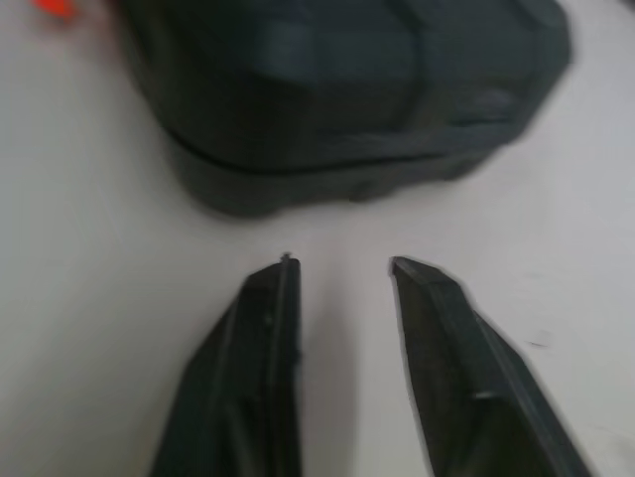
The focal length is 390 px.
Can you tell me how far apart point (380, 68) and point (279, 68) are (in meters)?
0.023

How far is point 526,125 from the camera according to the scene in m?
0.134

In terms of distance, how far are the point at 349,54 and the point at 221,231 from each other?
0.210ft

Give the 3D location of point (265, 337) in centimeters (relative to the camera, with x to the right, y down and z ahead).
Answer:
(-0.8, 1.6, 6.3)

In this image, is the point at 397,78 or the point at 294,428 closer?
the point at 294,428

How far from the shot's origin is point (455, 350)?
6.1cm

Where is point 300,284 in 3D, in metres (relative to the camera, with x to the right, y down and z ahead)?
(-0.004, 0.011, 0.090)

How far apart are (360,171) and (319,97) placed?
0.112 ft

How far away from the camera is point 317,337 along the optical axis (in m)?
0.113

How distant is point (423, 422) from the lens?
0.076 metres

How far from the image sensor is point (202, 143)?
9.7 cm

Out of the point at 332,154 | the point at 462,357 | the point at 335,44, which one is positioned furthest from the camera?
the point at 332,154

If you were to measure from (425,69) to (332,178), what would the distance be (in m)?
0.038

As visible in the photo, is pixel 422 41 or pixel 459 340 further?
pixel 422 41

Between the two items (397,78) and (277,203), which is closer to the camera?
(397,78)

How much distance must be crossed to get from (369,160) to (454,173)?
1.98 inches

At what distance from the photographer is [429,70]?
9.4 centimetres

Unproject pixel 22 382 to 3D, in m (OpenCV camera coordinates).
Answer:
(-0.070, 0.035, 0.091)

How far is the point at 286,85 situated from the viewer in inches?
3.23

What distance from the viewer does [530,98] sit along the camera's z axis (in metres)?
0.121

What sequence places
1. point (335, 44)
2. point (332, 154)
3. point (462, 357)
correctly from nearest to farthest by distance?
point (462, 357), point (335, 44), point (332, 154)

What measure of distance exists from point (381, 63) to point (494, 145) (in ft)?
0.215

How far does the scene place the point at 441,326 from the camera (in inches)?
2.57
